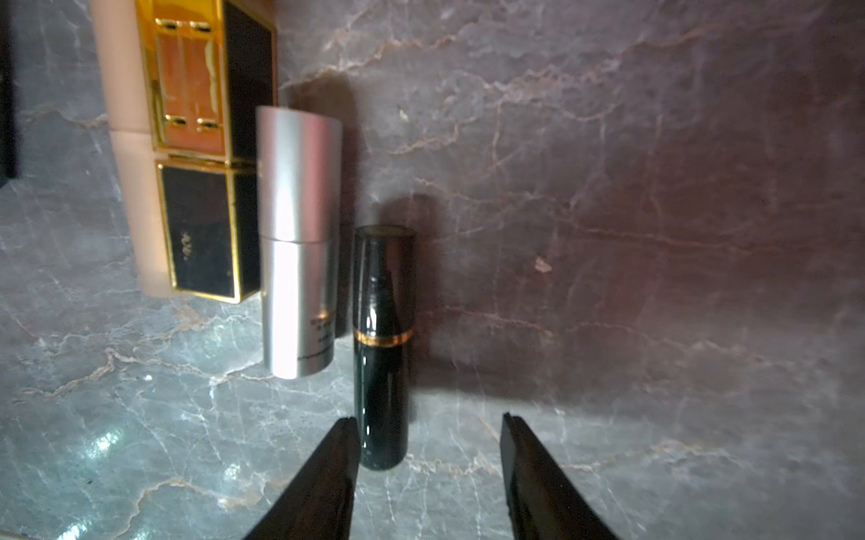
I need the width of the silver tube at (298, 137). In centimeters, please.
Around 2.2 centimeters, I'd say.

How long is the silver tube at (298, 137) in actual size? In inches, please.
About 3.0 inches.

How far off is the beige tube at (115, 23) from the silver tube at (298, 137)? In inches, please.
The distance is about 2.2 inches.

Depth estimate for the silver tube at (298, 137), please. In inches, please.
Roughly 3.2 inches.

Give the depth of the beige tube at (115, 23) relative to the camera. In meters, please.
The beige tube at (115, 23) sits about 0.081 meters away.

